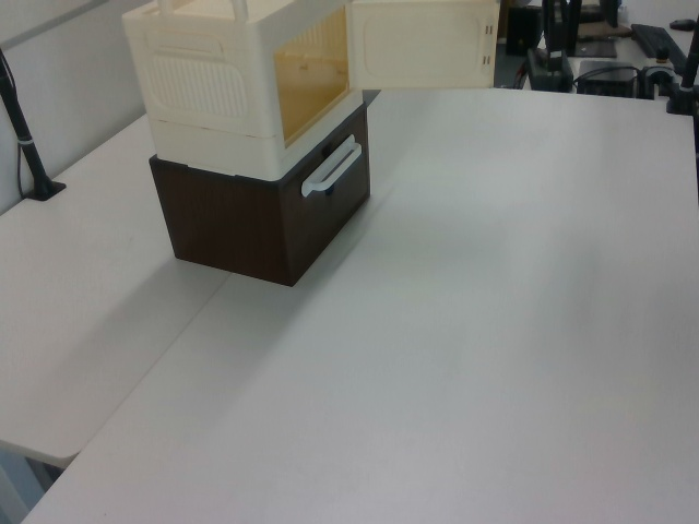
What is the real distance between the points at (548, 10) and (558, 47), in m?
0.065
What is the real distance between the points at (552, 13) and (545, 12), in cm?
2.0
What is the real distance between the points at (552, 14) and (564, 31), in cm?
3.1
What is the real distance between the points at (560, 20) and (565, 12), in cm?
4.4
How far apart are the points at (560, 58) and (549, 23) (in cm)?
8.8
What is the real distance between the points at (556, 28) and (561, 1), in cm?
3.8
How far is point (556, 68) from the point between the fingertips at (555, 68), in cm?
1.6
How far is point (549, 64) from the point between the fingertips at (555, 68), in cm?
1.7
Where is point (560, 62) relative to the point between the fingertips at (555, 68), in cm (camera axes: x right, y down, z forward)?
0.4, -0.4, -1.6
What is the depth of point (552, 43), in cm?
100.9
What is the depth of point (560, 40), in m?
1.006
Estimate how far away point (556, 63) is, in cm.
104.3
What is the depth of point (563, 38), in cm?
99.4
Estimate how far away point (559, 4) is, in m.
0.973
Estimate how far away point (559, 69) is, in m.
1.052
